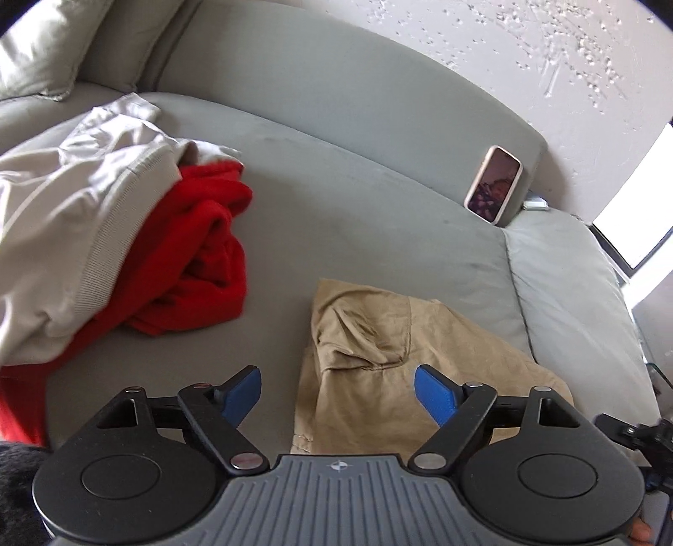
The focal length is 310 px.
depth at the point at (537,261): 0.497 m
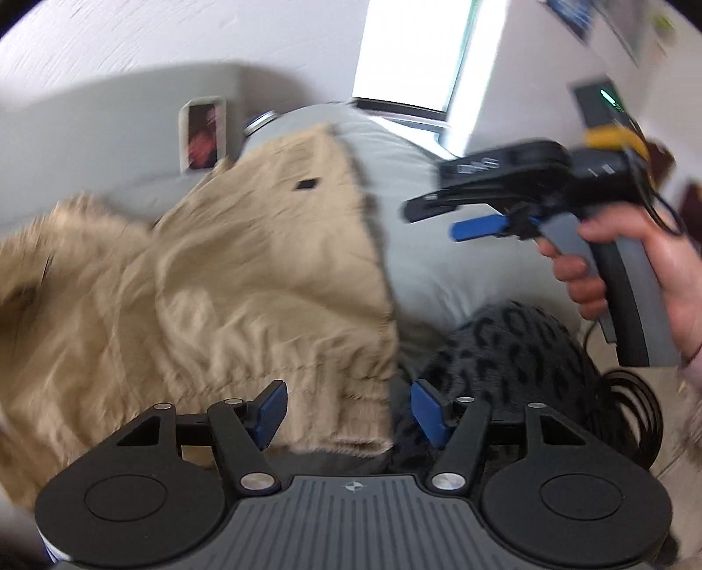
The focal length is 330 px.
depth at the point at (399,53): 0.843 m
